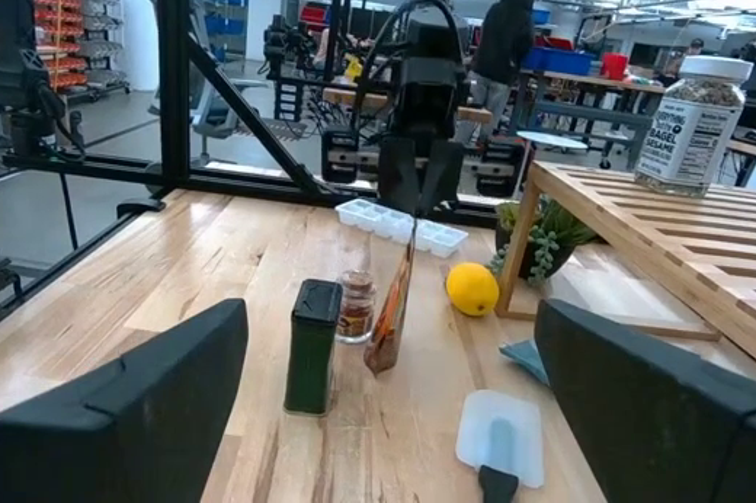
**Question:** Set the gripper width for the lemon @ [471, 288]: how wide is it?
**Answer:** 5.3 centimetres

